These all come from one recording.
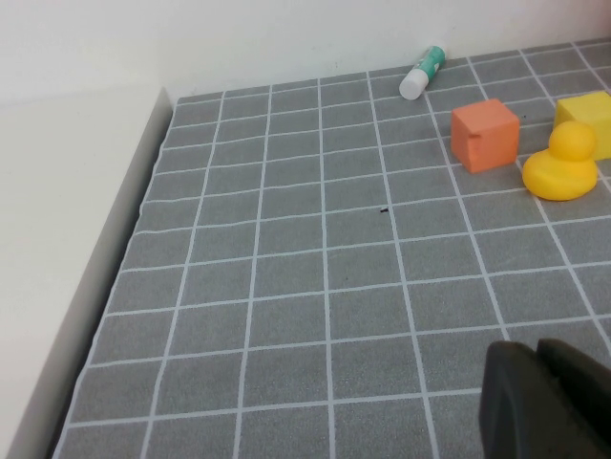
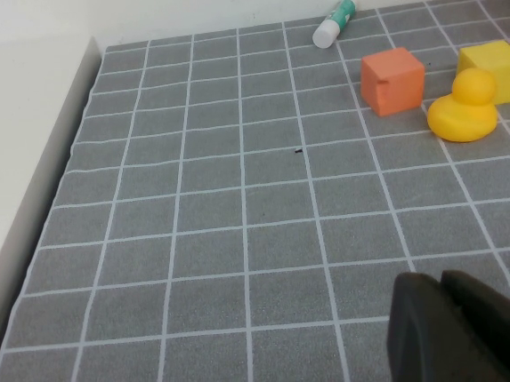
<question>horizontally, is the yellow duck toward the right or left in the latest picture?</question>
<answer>right</answer>
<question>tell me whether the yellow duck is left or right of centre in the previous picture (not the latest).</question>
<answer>right</answer>
